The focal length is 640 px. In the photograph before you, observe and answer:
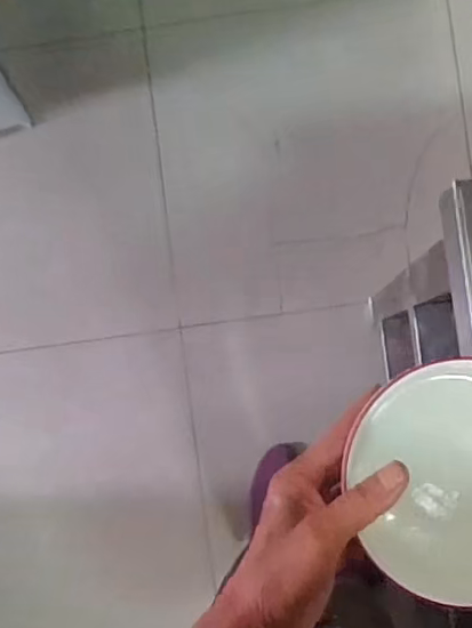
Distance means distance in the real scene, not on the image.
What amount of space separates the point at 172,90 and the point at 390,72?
1.472 feet

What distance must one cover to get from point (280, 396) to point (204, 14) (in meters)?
0.783

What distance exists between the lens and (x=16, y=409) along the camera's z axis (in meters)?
1.398

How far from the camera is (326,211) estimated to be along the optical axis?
1.276 m

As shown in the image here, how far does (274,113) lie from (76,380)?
2.365ft

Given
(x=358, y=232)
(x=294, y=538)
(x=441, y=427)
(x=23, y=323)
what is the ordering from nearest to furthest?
(x=294, y=538)
(x=441, y=427)
(x=358, y=232)
(x=23, y=323)

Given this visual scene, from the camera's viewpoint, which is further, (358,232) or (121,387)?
(121,387)

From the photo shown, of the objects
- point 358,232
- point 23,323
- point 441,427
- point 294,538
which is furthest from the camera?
point 23,323

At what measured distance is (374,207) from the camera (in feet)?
4.101

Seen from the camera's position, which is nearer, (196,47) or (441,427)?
(441,427)

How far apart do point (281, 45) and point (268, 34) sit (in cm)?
3.4

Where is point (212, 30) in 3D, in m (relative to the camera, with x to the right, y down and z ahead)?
(-0.046, -0.571, 1.314)

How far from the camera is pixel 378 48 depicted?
4.254 feet

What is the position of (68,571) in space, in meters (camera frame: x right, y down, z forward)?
(-0.384, 0.592, 1.478)

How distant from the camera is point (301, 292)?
4.179 feet

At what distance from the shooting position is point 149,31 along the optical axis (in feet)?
4.355

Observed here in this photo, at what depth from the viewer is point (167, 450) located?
1.541 m

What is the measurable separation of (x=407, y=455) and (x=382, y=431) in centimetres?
2.2

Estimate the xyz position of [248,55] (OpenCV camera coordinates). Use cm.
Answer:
(2.7, -52.4, 131.7)

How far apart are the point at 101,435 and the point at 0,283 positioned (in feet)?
1.339

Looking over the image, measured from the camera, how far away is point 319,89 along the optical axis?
1311 millimetres

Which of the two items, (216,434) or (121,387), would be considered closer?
(216,434)

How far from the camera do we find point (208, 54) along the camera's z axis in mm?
1322
